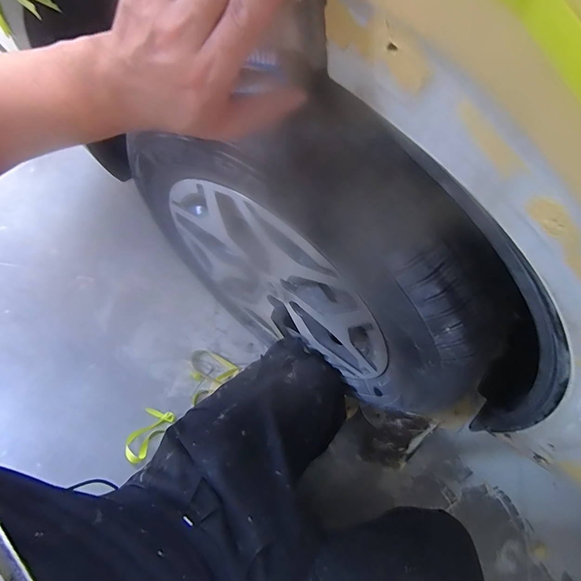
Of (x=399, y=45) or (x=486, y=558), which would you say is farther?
(x=486, y=558)

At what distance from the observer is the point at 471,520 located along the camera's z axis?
31.24 inches

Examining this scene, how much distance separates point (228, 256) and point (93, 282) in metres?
0.604

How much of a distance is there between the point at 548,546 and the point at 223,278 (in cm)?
86.2

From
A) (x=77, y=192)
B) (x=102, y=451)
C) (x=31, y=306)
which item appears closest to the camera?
(x=102, y=451)

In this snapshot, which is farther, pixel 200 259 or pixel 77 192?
pixel 77 192

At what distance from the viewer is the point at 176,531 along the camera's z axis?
1.577 ft

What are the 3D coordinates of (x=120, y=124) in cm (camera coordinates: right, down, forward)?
(-12.5, -12.2, 26.6)

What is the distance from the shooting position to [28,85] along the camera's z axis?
0.240 meters

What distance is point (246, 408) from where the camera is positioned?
0.597 metres

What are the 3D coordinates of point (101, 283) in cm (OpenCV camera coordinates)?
(-54.9, -2.0, 105.6)

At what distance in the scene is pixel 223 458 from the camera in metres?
0.534

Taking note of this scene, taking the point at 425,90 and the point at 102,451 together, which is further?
the point at 102,451

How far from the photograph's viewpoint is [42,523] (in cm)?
26.4

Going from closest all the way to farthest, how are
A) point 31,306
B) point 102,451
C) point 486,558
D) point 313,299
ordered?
1. point 313,299
2. point 486,558
3. point 102,451
4. point 31,306

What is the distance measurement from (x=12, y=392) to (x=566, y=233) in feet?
3.866

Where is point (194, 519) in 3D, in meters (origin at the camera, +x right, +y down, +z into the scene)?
(-0.130, 0.312, 0.495)

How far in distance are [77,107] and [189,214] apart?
1.219ft

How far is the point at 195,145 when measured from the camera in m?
0.416

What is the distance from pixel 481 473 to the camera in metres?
0.817

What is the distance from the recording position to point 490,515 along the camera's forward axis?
0.787 metres

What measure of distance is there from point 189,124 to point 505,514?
3.144 feet

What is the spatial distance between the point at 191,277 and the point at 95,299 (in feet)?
0.914
